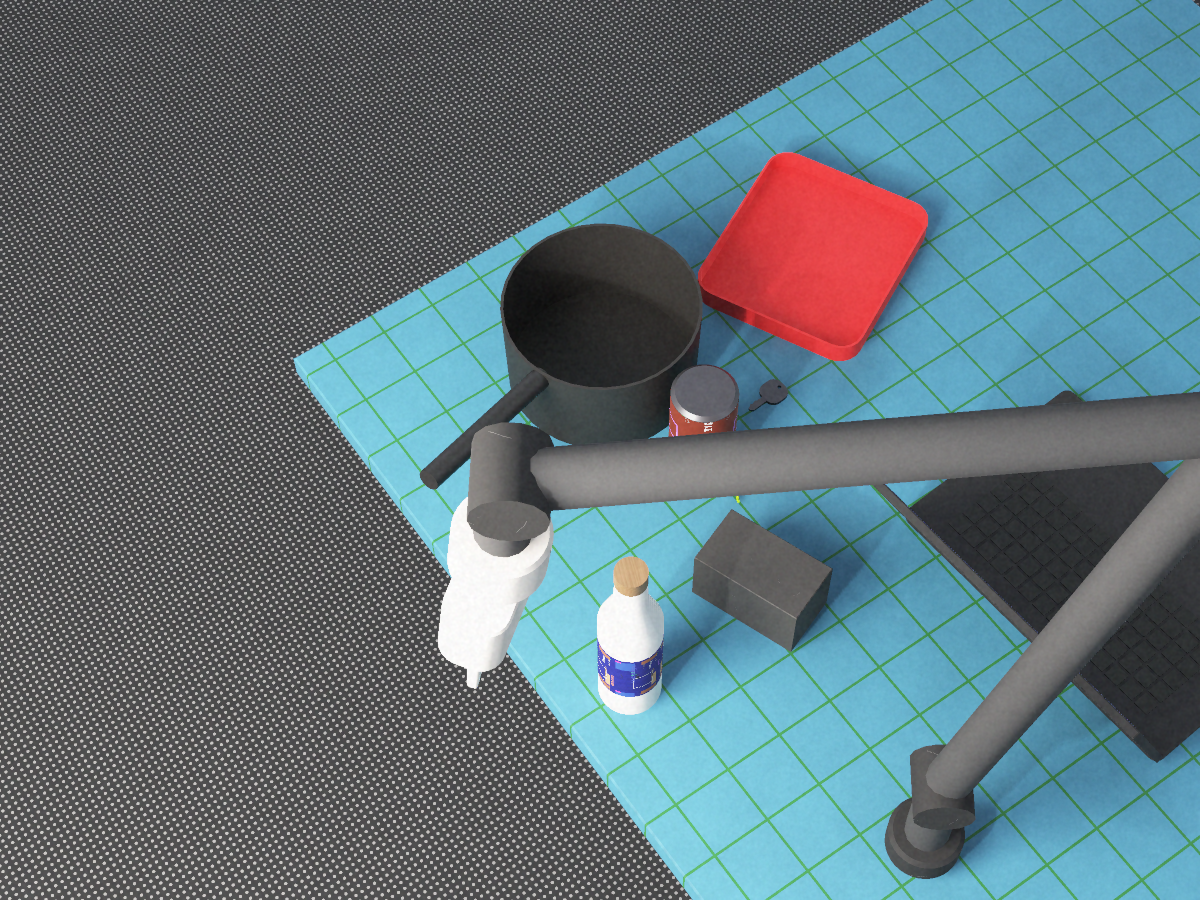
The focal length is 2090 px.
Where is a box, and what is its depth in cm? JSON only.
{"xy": [761, 580], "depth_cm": 195.0}
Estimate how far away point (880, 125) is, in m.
2.322
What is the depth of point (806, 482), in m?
1.283
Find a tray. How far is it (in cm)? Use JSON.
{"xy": [812, 256], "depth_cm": 222.6}
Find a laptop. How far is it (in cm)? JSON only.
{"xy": [1052, 556], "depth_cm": 202.7}
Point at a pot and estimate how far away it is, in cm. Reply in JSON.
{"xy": [591, 337], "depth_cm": 217.3}
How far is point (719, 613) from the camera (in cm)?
201.2
